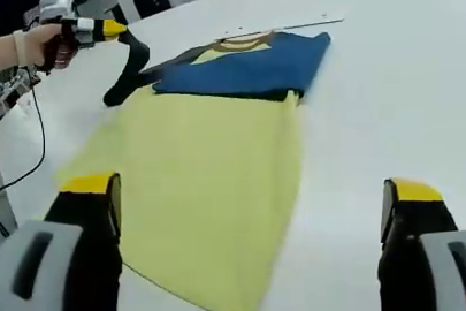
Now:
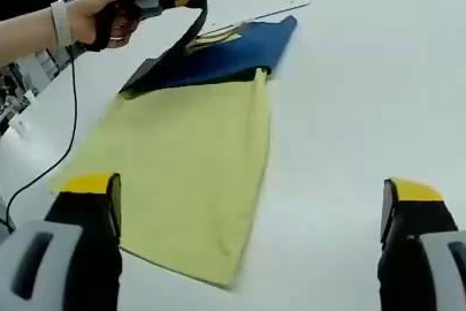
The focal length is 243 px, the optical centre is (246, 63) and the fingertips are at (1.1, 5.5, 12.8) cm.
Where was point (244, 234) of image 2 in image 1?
[269, 270]
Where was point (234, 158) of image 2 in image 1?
[261, 187]
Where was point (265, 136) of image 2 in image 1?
[295, 165]
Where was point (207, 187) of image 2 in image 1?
[230, 215]
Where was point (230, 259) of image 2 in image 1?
[252, 295]
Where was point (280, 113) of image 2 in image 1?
[312, 140]
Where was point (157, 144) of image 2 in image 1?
[173, 155]
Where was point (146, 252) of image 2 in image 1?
[157, 276]
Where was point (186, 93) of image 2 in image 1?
[208, 104]
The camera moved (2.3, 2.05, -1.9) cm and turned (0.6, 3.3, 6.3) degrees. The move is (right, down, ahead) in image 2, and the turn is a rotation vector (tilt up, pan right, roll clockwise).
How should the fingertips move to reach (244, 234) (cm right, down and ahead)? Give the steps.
Same point in image 1: (269, 270)
Lens distortion: too large to triangulate
Depth by eye ≈ 13.5 cm
Right of the camera ≈ -0.2 cm
Down from the camera ≈ 11.6 cm
Offset = (right, down, depth) − fingertips = (-0.2, 11.6, 13.5) − (1.1, 5.5, 12.8) = (-1.3, 6.1, 0.7) cm
Would the fingertips close on that exact spot? no
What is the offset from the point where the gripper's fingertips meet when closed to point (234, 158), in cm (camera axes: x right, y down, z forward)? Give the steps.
Same point in image 1: (261, 187)
Lens distortion: too large to triangulate
Depth by eye ≈ 19.6 cm
Right of the camera ≈ -1.1 cm
Down from the camera ≈ 8.1 cm
Offset = (right, down, depth) − fingertips = (-1.1, 8.1, 19.6) − (1.1, 5.5, 12.8) = (-2.2, 2.6, 6.8) cm
Would the fingertips close on that exact spot? no
